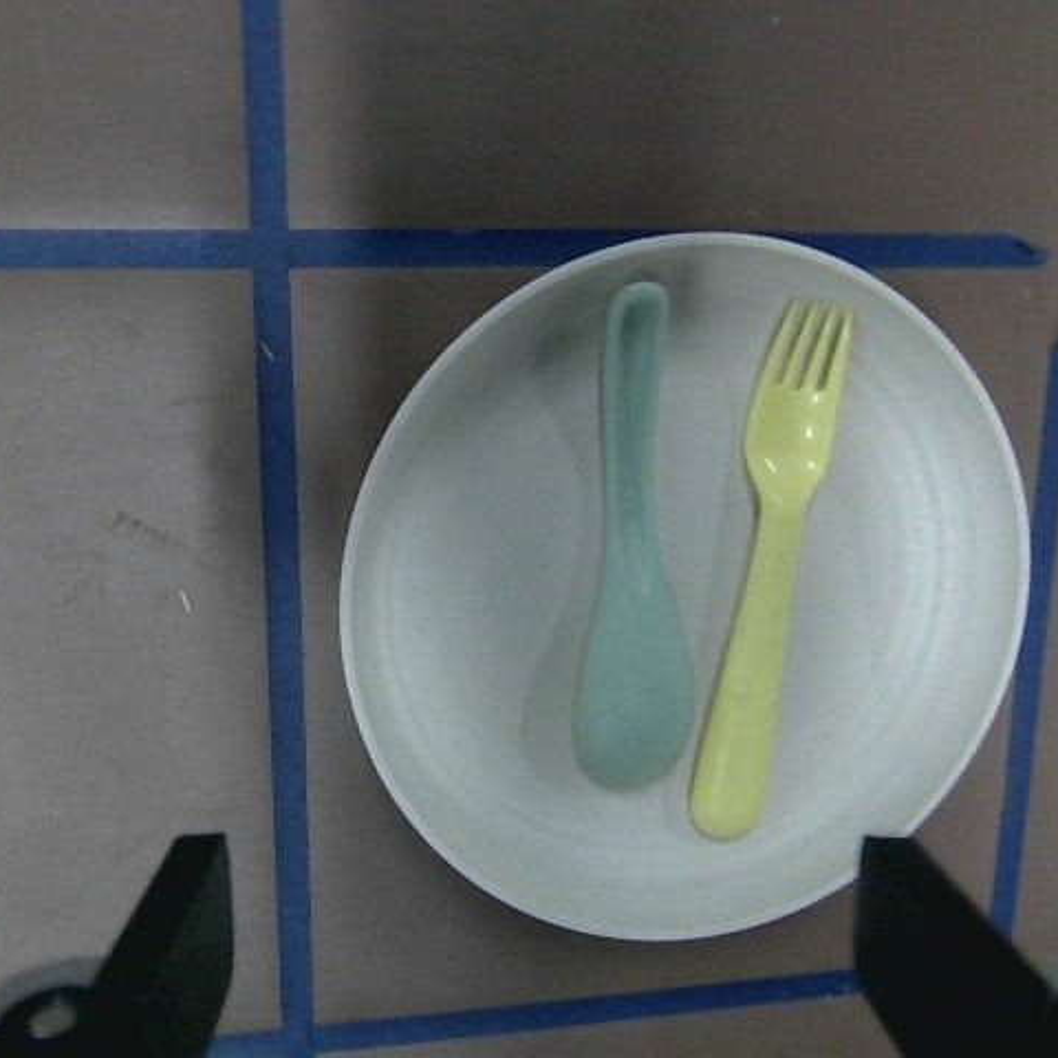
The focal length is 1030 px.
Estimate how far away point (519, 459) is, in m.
0.30
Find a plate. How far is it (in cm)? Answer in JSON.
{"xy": [477, 523], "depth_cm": 30.0}
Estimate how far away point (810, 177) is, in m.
0.29
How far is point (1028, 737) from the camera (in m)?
0.35
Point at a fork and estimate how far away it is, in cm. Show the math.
Pixel: (790, 435)
Edge pixels: (716, 838), (813, 305)
Apparent size = √((813 − 716)² + (838 − 305)²) = 542 px
True size ≈ 16.2 cm
Distance = focal length × true size ÷ apparent size = 1030 × 16.2 ÷ 542 = 30.8 cm
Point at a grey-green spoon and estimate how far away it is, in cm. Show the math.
Pixel: (633, 715)
Edge pixels: (627, 787), (665, 292)
Apparent size = √((665 − 627)² + (787 − 292)²) = 496 px
True size ≈ 15.1 cm
Distance = focal length × true size ÷ apparent size = 1030 × 15.1 ÷ 496 = 31.4 cm
